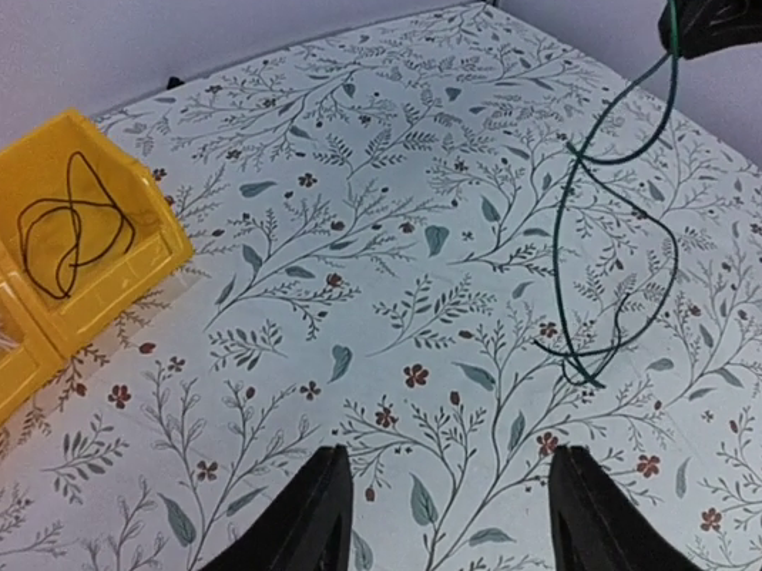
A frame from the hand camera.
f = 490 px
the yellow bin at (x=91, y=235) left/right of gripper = left
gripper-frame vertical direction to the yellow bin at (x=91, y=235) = down
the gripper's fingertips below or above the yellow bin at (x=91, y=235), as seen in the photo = below
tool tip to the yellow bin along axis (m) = 0.22
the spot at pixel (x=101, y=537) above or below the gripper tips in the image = below
